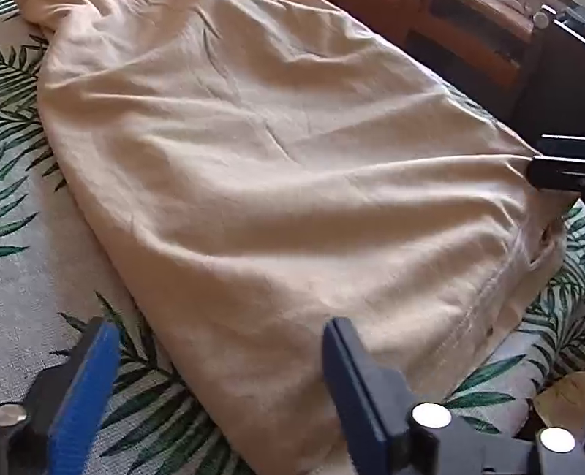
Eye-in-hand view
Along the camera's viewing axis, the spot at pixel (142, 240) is 0.144m out.
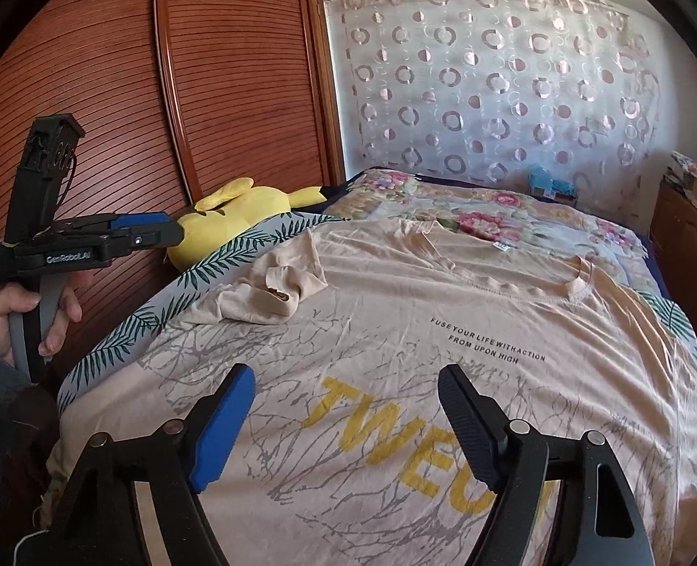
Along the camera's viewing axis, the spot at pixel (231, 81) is 0.763m out.
